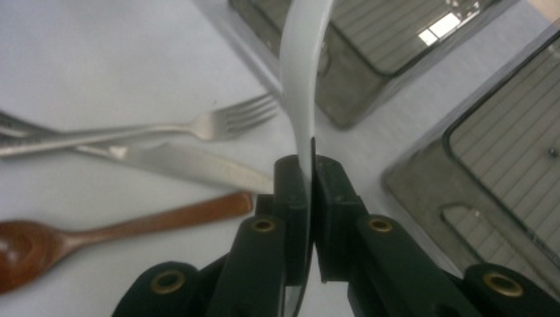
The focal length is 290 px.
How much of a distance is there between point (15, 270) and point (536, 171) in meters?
0.361

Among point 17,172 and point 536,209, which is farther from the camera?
point 536,209

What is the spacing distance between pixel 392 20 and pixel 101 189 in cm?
26.6

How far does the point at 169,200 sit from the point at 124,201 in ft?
0.095

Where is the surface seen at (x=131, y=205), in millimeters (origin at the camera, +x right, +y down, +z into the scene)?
(-98, 31, 189)

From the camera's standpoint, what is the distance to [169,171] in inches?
7.64

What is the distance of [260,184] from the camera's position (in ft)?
0.642

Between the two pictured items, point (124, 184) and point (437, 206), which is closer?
point (437, 206)

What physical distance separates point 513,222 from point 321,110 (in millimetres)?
132

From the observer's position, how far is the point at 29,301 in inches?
6.63

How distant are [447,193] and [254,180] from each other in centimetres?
11.6

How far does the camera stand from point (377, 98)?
0.173m

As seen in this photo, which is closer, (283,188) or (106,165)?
(283,188)

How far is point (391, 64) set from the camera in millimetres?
236

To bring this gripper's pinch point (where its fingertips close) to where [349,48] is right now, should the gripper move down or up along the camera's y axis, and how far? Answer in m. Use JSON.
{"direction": "up", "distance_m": 0.064}

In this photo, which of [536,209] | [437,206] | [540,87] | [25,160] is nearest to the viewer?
[437,206]

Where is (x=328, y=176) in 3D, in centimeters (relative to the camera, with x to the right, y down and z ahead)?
(1.4, 0.5, 8.5)

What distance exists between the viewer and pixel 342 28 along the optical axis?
0.792ft

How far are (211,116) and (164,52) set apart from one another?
0.221ft

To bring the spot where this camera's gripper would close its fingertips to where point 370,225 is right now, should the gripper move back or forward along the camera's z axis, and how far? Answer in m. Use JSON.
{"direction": "back", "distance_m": 0.044}

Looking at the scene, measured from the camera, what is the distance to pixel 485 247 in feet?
0.529

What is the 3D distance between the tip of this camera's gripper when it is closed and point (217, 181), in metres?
0.097

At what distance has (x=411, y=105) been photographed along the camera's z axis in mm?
230

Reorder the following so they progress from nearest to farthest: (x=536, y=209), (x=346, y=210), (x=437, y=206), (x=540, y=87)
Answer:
(x=346, y=210), (x=437, y=206), (x=536, y=209), (x=540, y=87)

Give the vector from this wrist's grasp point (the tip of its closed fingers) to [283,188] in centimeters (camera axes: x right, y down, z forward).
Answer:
(-0.8, 0.2, -3.3)

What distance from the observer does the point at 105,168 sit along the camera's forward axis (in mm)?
194

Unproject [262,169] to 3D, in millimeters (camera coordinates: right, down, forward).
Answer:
(-12, 8, 204)
